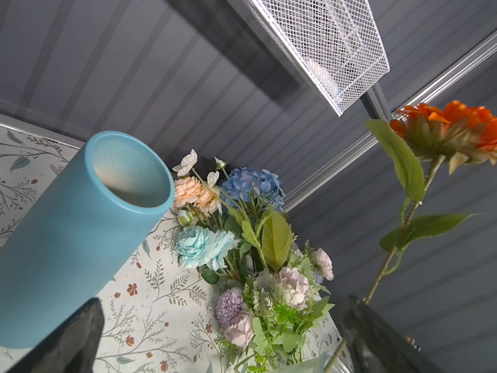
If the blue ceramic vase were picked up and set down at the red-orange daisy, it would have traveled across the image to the right.
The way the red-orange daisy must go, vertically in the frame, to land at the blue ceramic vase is down.
